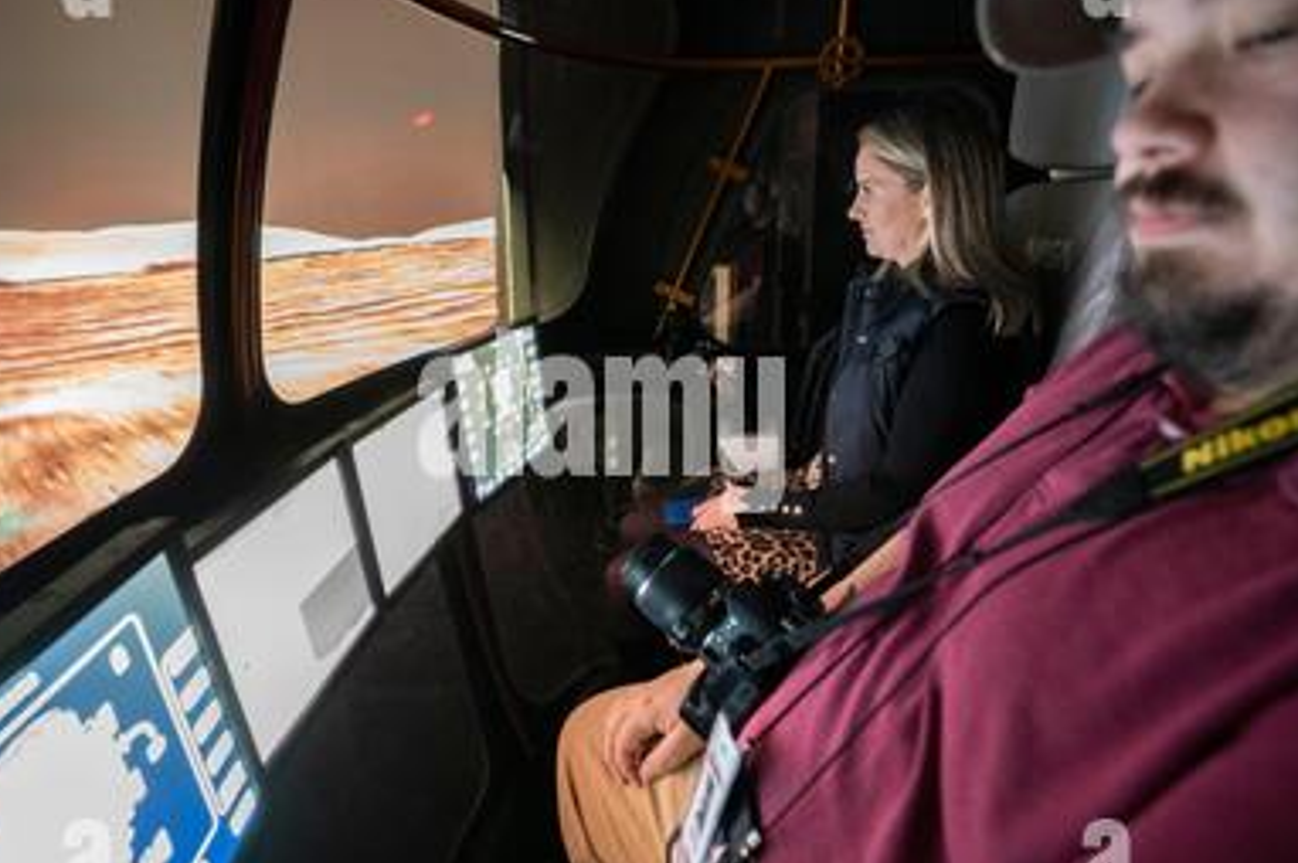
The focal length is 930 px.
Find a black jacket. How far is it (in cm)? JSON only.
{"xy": [902, 409], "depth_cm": 147.4}
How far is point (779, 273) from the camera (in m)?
1.934
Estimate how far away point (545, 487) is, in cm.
200.1
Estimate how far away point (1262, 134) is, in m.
0.670
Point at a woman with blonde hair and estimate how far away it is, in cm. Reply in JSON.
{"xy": [902, 348], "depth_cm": 147.4}
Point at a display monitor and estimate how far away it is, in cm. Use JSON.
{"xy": [287, 603], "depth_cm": 113.0}
